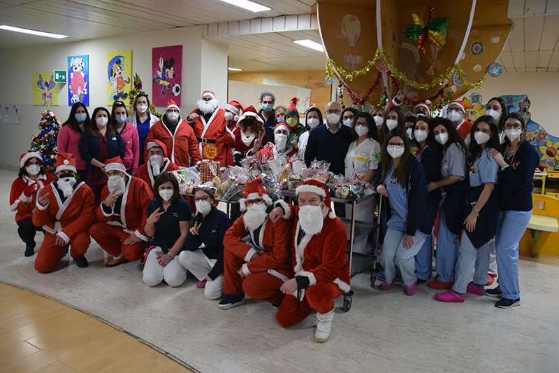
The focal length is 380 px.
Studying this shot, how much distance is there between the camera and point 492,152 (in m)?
3.18

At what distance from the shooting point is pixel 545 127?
939 cm

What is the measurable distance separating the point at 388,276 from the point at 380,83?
2.67m

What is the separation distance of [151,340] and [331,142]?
244cm

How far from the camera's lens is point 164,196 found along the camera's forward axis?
11.8 feet

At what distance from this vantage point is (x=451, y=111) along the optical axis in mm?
4059

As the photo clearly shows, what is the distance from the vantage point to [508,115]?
318 cm

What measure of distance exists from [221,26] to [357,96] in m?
2.93

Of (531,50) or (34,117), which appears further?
(34,117)

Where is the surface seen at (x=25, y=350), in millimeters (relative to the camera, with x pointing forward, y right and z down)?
(2512, -1658, 1067)

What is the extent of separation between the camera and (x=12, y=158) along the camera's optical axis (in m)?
10.6

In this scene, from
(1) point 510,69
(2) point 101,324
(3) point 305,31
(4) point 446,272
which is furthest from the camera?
(1) point 510,69

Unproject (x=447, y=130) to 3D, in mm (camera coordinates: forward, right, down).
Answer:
(3537, 1545, -514)

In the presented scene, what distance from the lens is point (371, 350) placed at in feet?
8.54

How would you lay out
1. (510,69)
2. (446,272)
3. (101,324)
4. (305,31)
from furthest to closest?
(510,69)
(305,31)
(446,272)
(101,324)

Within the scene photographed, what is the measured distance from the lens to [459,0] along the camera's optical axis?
14.2 feet

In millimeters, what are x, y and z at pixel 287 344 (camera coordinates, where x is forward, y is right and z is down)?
(2652, 55, 1089)

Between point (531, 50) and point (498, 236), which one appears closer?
point (498, 236)

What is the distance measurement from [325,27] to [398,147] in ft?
7.86

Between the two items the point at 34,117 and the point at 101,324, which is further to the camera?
the point at 34,117

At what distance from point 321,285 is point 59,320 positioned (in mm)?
1974

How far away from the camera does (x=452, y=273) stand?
3.67 metres

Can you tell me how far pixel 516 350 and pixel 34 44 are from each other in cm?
1117
